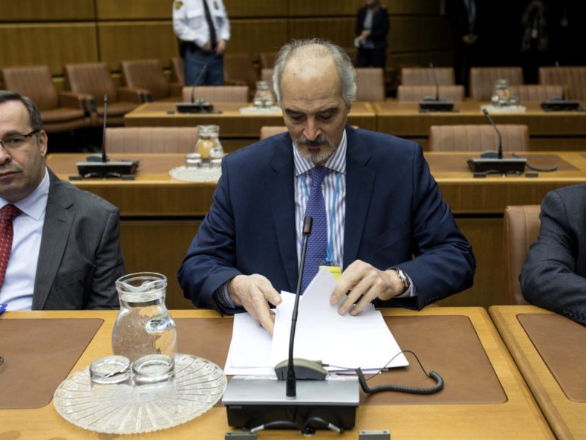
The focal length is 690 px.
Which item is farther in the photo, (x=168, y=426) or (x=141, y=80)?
(x=141, y=80)

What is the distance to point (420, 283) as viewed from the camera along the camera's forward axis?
1.70 meters

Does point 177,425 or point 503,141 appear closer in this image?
point 177,425

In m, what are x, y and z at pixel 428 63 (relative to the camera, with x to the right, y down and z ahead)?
(2.39, -2.77, 12.07)

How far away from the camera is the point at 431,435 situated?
3.79 ft

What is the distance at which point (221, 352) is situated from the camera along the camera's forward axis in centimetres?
149

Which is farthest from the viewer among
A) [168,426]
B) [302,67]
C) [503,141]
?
[503,141]

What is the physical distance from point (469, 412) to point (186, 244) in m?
2.25

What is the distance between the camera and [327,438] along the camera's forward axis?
1.16 metres

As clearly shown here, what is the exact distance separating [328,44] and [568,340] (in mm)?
1018

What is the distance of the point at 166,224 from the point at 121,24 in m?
5.48

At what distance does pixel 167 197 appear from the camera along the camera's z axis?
3.19 meters

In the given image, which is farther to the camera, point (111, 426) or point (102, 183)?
point (102, 183)

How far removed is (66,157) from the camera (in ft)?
12.5

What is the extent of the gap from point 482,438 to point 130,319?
0.67 m

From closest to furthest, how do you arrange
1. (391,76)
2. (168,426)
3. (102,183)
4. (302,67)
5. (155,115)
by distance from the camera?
(168,426) < (302,67) < (102,183) < (155,115) < (391,76)

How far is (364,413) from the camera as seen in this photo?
1.23 meters

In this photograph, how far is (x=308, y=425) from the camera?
1.18 m

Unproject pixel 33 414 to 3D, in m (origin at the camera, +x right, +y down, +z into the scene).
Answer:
(-0.46, 0.34, 1.27)

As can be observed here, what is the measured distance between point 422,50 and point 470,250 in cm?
1072

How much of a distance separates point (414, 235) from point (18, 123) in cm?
122

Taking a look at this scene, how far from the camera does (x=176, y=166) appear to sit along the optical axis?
11.4 feet

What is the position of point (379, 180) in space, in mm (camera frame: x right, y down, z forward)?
(243, -112, 1945)
